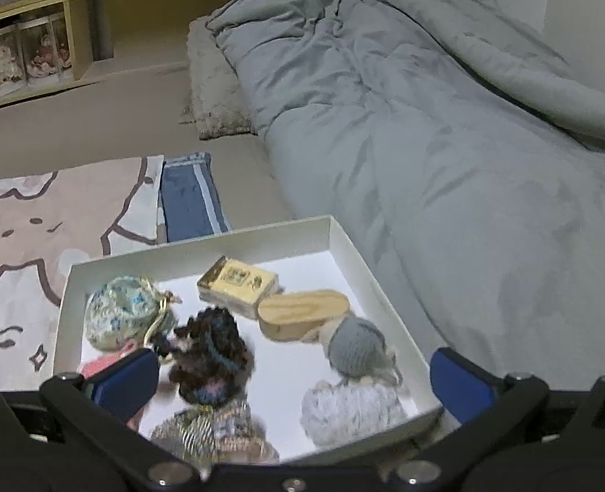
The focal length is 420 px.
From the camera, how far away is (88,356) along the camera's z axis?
0.382 meters

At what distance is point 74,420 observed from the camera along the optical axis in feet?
0.213

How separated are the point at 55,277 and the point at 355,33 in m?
0.643

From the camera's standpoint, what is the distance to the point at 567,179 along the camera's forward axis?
1.294 ft

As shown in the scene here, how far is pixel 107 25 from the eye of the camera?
3.855 feet

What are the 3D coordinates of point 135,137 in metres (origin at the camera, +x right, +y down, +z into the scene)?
(-0.351, -0.228, 0.823)

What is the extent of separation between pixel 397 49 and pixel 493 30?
0.702 feet

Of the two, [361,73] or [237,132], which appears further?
[237,132]

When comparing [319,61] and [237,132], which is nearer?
[319,61]

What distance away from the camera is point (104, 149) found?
781 mm

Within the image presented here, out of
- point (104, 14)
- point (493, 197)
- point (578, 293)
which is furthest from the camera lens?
point (104, 14)

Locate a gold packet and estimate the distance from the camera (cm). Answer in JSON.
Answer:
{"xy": [238, 283], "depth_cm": 43.5}

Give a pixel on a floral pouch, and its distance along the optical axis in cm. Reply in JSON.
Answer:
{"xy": [121, 310], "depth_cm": 39.1}

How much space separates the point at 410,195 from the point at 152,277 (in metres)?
0.300

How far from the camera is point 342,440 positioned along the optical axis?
0.985 ft

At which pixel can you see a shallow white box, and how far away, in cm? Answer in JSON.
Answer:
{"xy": [349, 245], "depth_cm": 46.1}

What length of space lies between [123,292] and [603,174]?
1.829ft

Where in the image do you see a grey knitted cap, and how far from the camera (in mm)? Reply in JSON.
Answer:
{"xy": [357, 344], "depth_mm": 353}

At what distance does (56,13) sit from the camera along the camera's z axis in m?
0.932

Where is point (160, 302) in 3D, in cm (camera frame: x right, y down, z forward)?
(-14.5, 5.8, 41.2)

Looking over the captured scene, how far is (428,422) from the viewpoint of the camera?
309 millimetres
